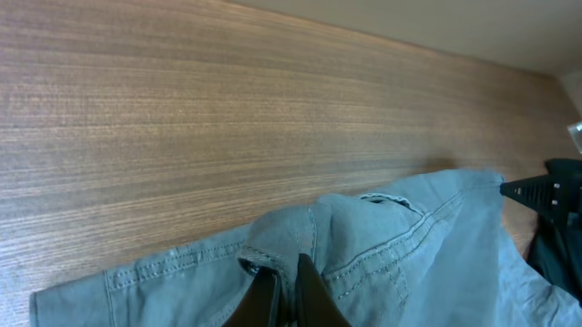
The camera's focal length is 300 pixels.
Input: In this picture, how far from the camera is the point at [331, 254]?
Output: About 9.5 in.
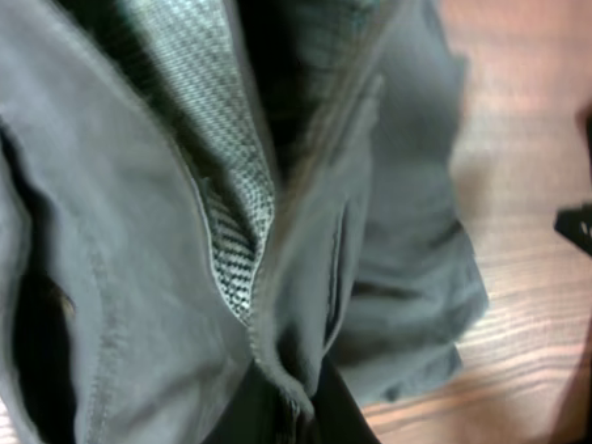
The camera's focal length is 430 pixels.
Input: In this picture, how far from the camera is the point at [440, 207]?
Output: About 12.4 in.
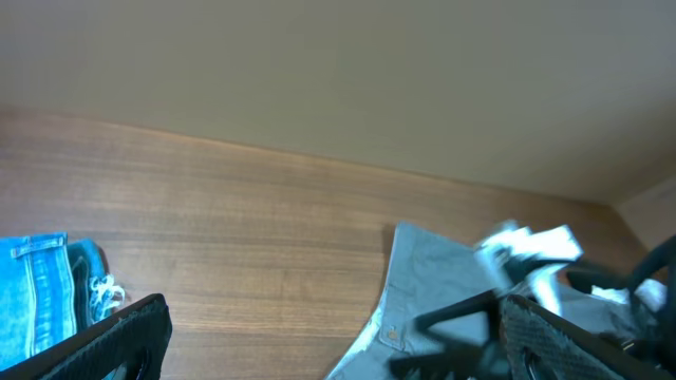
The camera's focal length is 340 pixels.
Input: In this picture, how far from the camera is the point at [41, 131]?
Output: About 23.2 in.
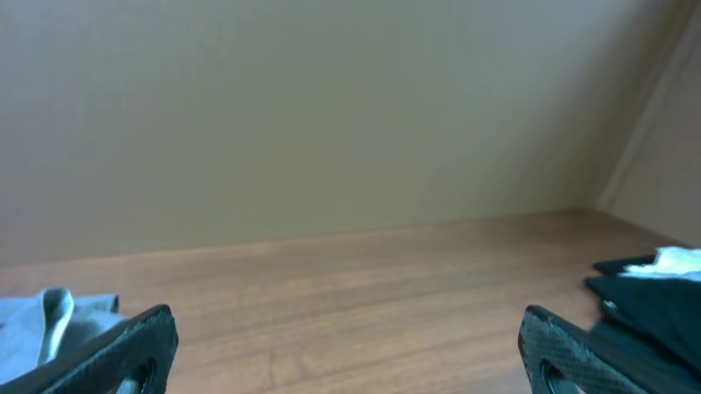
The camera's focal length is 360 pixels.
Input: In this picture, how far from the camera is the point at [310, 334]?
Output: About 17.7 in.
